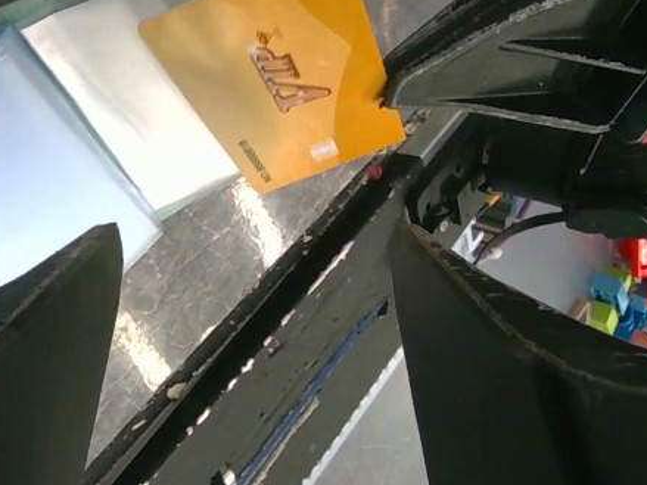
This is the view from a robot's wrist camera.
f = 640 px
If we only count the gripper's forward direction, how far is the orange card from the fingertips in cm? 5.0
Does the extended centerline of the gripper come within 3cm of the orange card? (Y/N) Y
